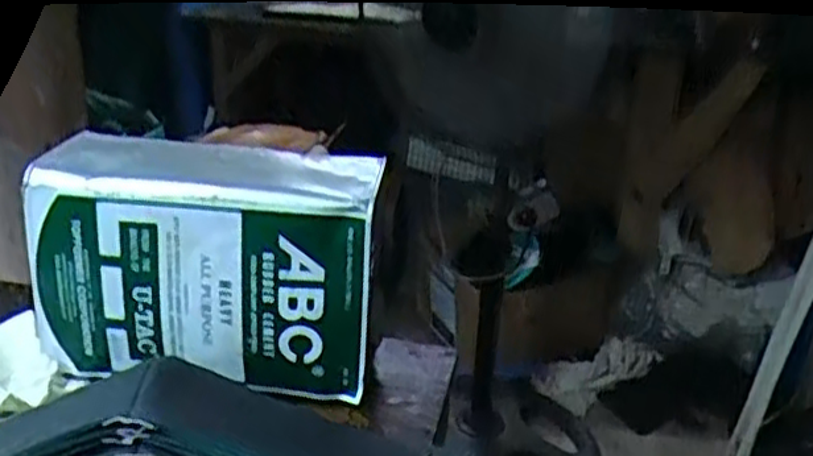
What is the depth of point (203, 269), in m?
0.542
